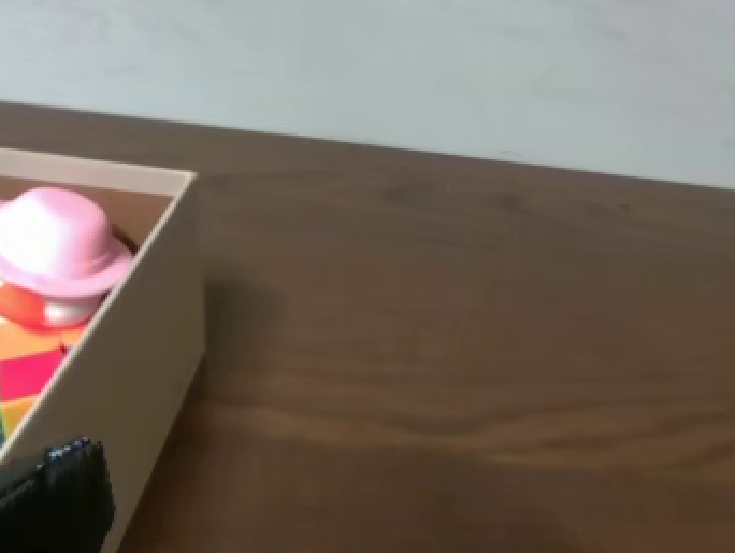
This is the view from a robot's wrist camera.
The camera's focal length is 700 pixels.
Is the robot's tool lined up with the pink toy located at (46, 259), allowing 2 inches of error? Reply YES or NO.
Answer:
NO
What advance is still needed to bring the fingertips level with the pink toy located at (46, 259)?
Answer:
Roughly 6.4 inches ahead of the tips.
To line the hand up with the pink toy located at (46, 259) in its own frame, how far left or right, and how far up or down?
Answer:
The gripper should go 5.7 inches left and 1.7 inches down.
